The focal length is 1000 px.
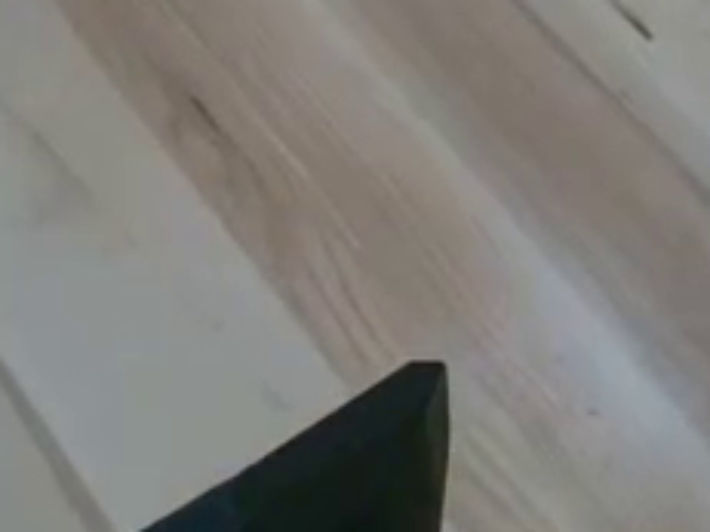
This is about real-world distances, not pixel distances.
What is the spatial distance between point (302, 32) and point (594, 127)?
0.208 feet

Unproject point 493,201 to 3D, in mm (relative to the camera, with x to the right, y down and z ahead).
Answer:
(27, -13, 193)

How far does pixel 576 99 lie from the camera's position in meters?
0.20

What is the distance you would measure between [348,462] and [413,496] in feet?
0.04

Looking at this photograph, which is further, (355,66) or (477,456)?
(355,66)

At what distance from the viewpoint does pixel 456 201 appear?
0.637 feet

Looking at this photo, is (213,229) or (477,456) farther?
(213,229)

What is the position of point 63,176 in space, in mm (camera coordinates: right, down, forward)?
(-53, -17, 204)

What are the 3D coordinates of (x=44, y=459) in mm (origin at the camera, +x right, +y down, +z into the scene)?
(-50, 32, 183)

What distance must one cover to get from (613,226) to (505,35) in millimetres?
48

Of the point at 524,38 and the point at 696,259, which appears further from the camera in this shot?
the point at 524,38

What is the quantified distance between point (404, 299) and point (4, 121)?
0.280 ft

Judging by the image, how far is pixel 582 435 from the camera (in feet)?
0.57

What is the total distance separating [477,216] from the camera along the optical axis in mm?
193

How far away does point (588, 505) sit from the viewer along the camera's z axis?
0.17m

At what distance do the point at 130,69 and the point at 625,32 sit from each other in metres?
0.10

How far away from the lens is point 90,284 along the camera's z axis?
195 millimetres

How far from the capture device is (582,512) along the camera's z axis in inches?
6.68

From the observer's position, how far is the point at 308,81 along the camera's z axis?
0.680 ft

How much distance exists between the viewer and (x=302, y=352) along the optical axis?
0.610 ft

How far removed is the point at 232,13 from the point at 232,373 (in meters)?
0.08
